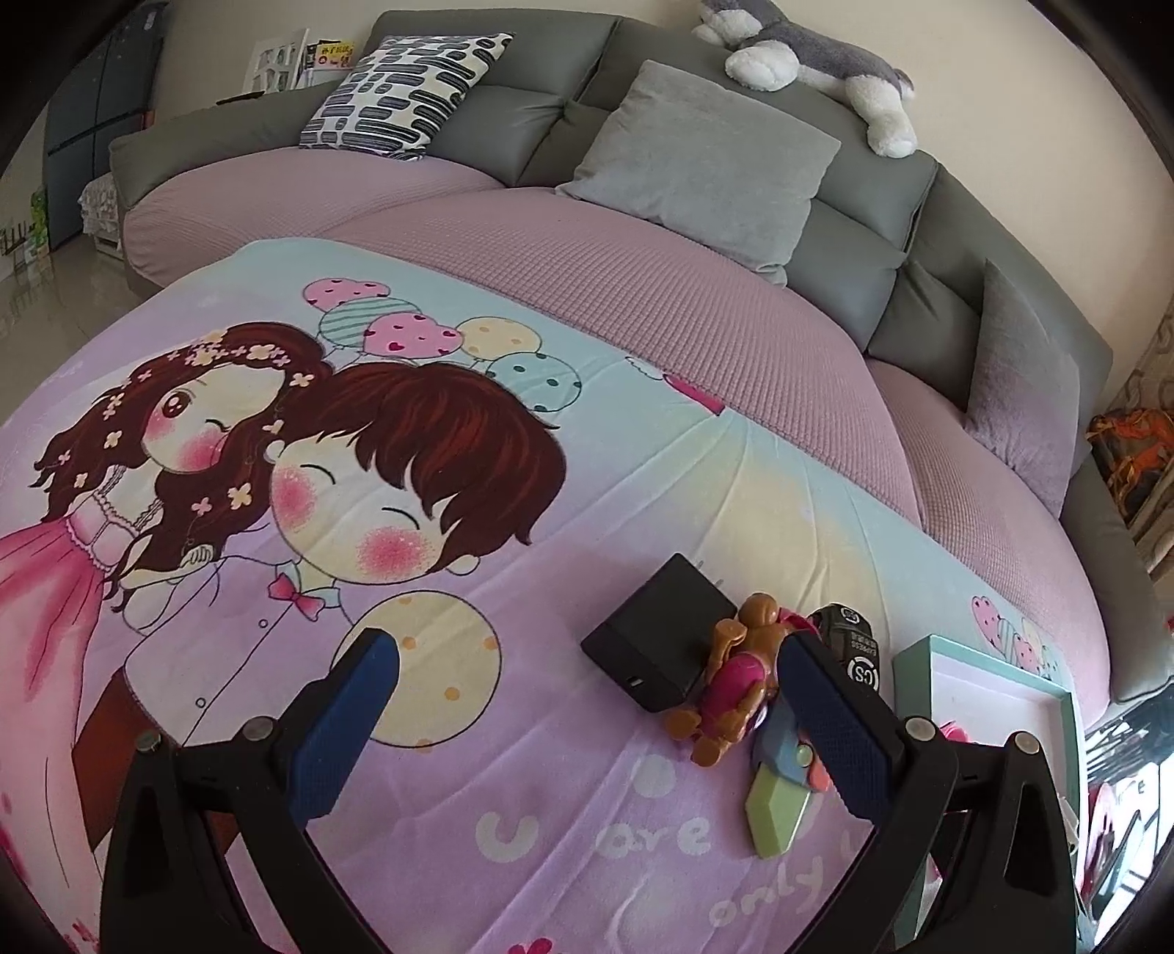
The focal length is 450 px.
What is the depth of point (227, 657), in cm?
12.3
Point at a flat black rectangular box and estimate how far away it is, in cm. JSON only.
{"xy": [661, 639], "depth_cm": 15.6}
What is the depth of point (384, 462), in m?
0.19
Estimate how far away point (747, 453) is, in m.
0.28
